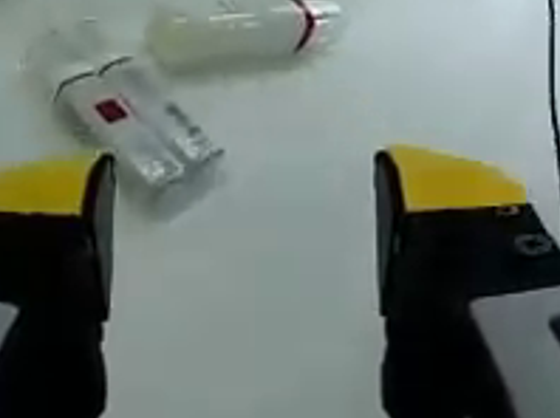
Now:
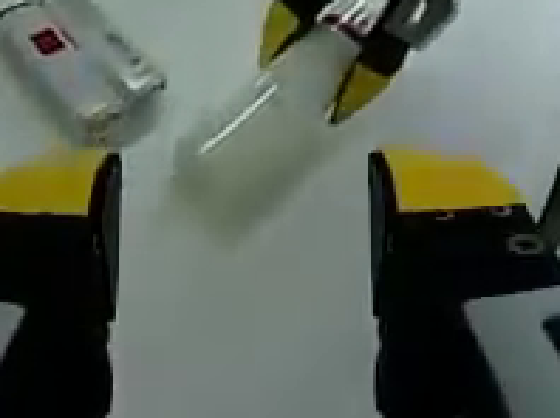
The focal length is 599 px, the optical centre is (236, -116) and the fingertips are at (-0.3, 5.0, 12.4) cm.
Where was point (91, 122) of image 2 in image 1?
[154, 186]
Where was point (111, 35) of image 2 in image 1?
[170, 106]
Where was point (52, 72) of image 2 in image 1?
[116, 138]
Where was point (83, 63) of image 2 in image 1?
[145, 131]
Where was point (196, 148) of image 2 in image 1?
[243, 205]
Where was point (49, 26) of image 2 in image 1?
[112, 97]
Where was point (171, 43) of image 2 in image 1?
[223, 115]
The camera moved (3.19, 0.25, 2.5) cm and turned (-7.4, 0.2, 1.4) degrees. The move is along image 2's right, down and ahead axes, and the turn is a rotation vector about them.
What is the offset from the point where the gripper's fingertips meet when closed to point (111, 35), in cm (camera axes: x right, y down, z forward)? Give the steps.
Same point in image 1: (170, 106)
Lens distortion: large, but it has little effect on this depth
Corrected for the turn = (170, 106) rotated by (7.4, -0.2, -1.4) degrees = (175, 23)
Shift in x = 175 − 111 = 64 px
Pixels from centre = 175 − 236 = -61 px
Depth = (focal length × move right − pixels from centre × move ahead) ÷ shift = (599 × 3.19 − (-61) × 2.5) ÷ 64 = (1910.81 − (-152.5)) ÷ 64 = 2063.31 ÷ 64 = 32.2 cm
Right of the camera ≈ -7.0 cm
Down from the camera ≈ 8.4 cm
From the fingertips = (right, down, depth) − fingertips = (-7.0, 8.4, 32.2) − (-0.3, 5.0, 12.4) = (-6.7, 3.4, 19.8) cm
If I closed now, would that point be between the fingertips? no
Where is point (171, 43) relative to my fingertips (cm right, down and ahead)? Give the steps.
Same point in image 1: (223, 115)
Lens distortion: large, but it has little effect on this depth
Corrected for the turn = (223, 115) rotated by (7.4, -0.2, -1.4) degrees = (226, 30)
Shift in x = 226 − 171 = 55 px
Pixels from centre = 226 − 236 = -10 px
Depth = (focal length × move right − pixels from centre × move ahead) ÷ shift = (599 × 3.19 − (-10) × 2.5) ÷ 55 = (1910.81 − (-25)) ÷ 55 = 1935.81 ÷ 55 = 35.2 cm
Right of the camera ≈ -4.0 cm
Down from the camera ≈ 9.7 cm
From the fingertips = (right, down, depth) − fingertips = (-4.0, 9.7, 35.2) − (-0.3, 5.0, 12.4) = (-3.7, 4.7, 22.8) cm
If I closed now, would that point be between the fingertips? no
